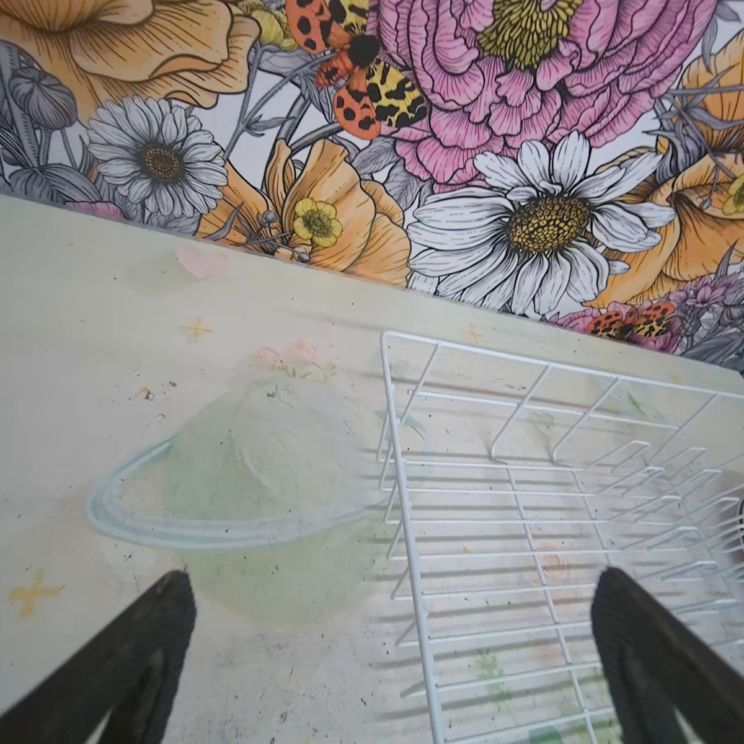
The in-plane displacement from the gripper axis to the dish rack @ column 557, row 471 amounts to 7.1 inches right and 8.6 inches down.
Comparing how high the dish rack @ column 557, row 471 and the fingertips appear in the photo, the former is higher.
